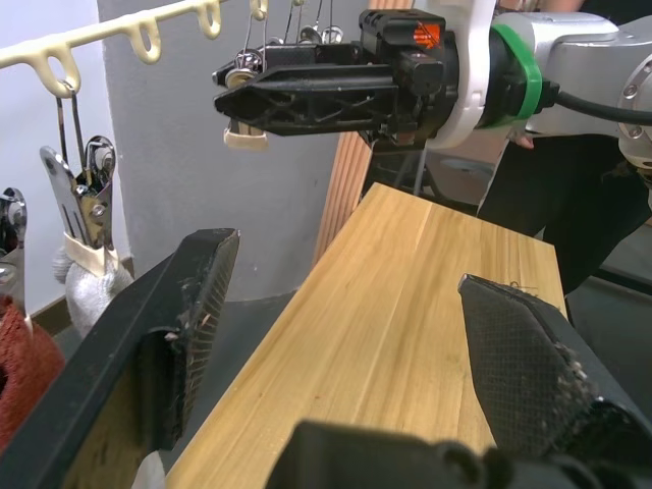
pixel column 334, row 104 to pixel column 556, row 32 straight line (millimetres) = 120
pixel column 367, row 18 z-depth (millimetres) = 170
pixel column 534, row 404–pixel column 492, row 393 distance (millimetres) = 14
closer: pixel column 334, row 104 or pixel column 178, row 276 = pixel column 178, row 276
depth order pixel column 529, row 67 vs pixel column 534, row 404 - farther = pixel column 529, row 67
more distant: pixel column 556, row 32 or pixel column 492, row 393 = pixel column 556, row 32
d(pixel column 529, row 67, pixel column 178, row 276) (millimetres) = 172
